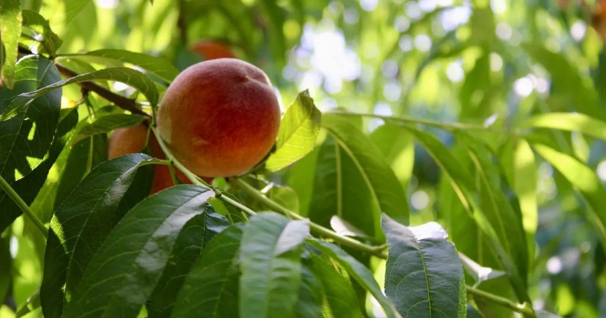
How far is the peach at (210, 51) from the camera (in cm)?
158.9
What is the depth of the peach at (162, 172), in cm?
105.9
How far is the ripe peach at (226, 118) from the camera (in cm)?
103.9
